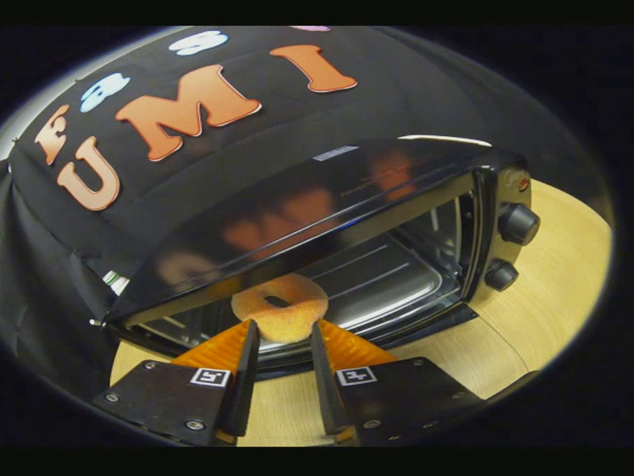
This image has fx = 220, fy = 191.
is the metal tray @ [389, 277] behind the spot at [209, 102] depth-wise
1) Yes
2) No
2
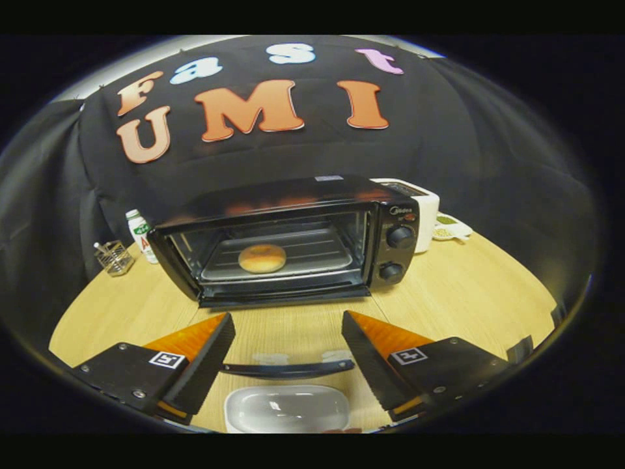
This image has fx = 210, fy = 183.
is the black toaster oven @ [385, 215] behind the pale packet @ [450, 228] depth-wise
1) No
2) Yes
1
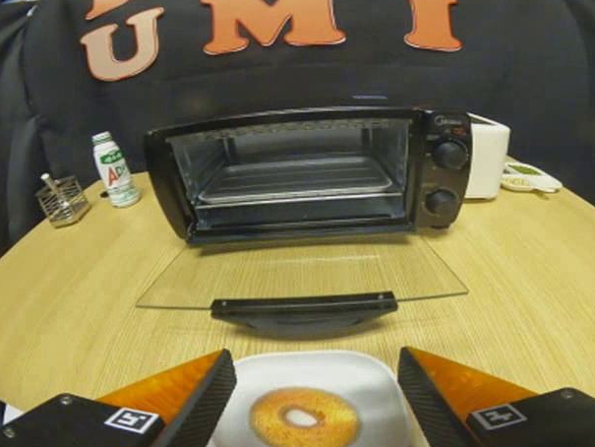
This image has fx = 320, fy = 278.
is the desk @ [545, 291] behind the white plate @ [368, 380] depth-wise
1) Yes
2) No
1
